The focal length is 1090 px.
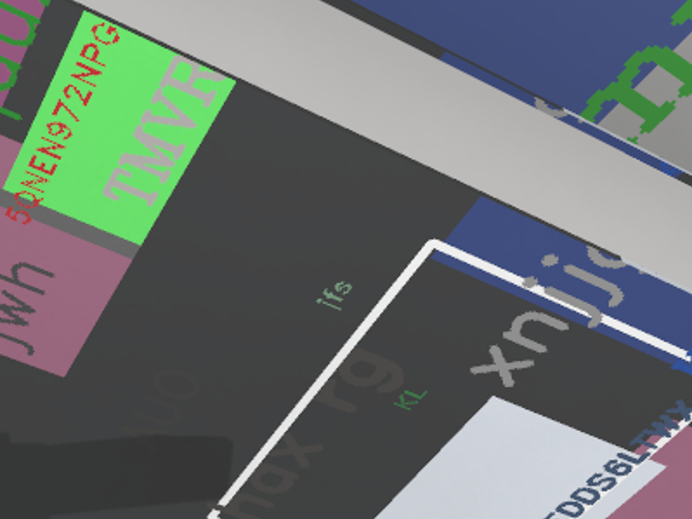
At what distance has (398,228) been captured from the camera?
128 millimetres

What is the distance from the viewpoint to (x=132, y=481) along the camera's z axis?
15.4cm

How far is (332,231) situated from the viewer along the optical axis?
12.8 centimetres

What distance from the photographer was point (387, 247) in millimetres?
130

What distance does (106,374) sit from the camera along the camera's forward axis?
0.140m

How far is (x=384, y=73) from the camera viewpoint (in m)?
0.140

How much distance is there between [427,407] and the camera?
0.147 meters

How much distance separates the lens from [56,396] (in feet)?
0.468

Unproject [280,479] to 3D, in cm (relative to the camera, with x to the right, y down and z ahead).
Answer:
(-0.9, 3.1, 15.5)
